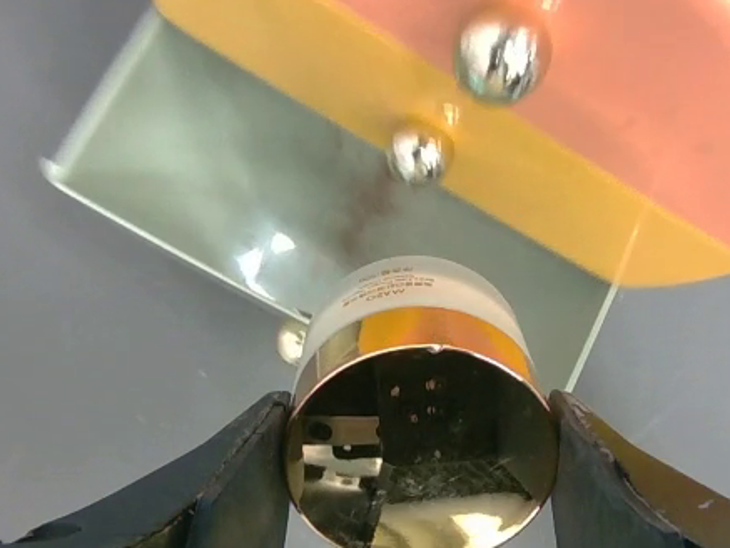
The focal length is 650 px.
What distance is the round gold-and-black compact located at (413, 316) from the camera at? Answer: 132mm
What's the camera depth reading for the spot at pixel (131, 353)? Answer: 335mm
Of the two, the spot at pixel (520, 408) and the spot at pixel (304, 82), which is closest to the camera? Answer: The spot at pixel (520, 408)
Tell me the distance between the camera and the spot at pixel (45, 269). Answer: 333mm
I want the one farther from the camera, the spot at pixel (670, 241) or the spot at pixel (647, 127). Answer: The spot at pixel (670, 241)
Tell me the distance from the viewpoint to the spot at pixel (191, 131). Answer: 349mm
